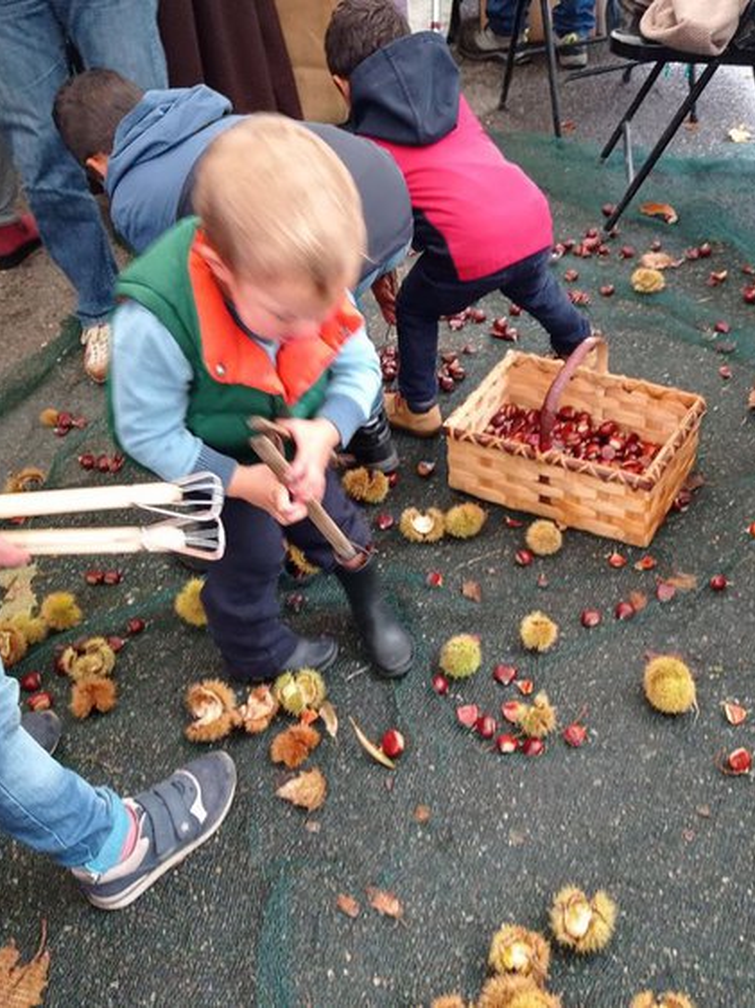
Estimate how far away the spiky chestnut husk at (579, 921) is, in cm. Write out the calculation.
Endpoints: (547, 915), (619, 915)
Actual span ≈ 12.8 cm
Apparent span = 619 - 547 = 72 px
Focal length ≈ 990 px
Depth = focal length * actual span / apparent span = 990 * 12.8 / 72 = 176.0 cm
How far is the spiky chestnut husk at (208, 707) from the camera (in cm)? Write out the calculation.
Endpoints: (212, 678), (212, 743)
Actual span ≈ 13.9 cm
Apparent span = 743 - 678 = 65 px
Depth = focal length * actual span / apparent span = 990 * 13.9 / 65 = 211.7 cm
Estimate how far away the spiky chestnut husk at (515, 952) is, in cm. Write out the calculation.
Endpoints: (487, 954), (551, 954)
Actual span ≈ 11.2 cm
Apparent span = 551 - 487 = 64 px
Depth = focal length * actual span / apparent span = 990 * 11.2 / 64 = 173.2 cm
